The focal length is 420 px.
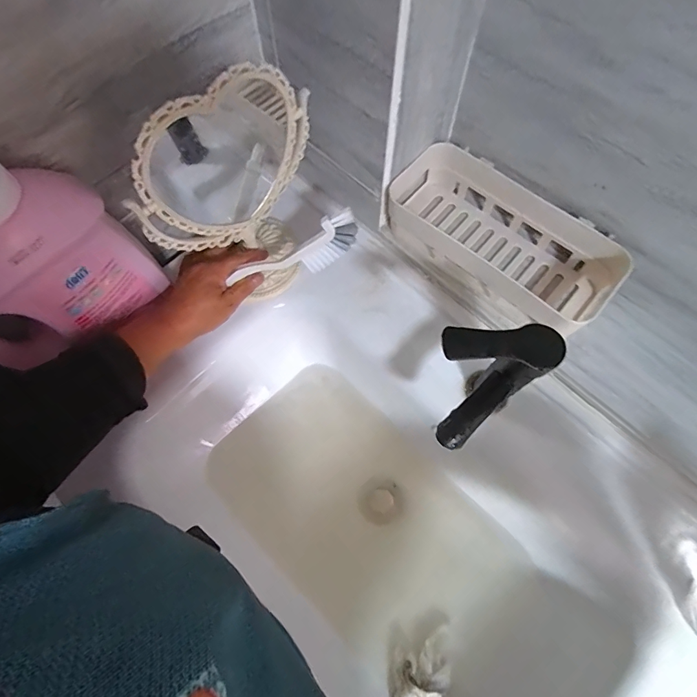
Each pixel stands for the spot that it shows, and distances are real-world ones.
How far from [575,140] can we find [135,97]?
43.8 cm

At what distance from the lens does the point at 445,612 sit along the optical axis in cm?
49.5

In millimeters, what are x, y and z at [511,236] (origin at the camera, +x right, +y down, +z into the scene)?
(203, -140, 518)

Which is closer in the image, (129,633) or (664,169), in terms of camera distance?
(129,633)

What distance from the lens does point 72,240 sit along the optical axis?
36.0 cm

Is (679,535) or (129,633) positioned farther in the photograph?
(679,535)

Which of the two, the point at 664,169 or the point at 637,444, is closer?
the point at 664,169

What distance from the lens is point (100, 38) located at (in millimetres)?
374

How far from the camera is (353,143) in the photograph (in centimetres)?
46.1

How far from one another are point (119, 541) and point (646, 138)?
0.500m

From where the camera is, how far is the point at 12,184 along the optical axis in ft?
1.048

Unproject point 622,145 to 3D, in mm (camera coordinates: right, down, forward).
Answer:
(246, -181, 373)

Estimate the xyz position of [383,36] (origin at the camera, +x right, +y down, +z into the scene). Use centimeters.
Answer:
(2.8, -25.4, 33.9)

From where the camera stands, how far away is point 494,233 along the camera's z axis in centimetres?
52.2

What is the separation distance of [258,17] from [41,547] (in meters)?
0.511

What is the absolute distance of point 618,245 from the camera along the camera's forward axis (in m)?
0.437

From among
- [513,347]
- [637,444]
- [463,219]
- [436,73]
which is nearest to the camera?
[513,347]

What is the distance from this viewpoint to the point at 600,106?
36.3cm

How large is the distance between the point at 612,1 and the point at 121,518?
0.493 meters

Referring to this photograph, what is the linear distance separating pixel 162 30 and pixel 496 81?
0.333 m

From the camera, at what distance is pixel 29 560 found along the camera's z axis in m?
0.198

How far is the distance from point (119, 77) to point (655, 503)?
68.2 cm

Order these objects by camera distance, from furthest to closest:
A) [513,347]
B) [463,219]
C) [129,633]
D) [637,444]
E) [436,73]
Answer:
[463,219] → [637,444] → [436,73] → [513,347] → [129,633]
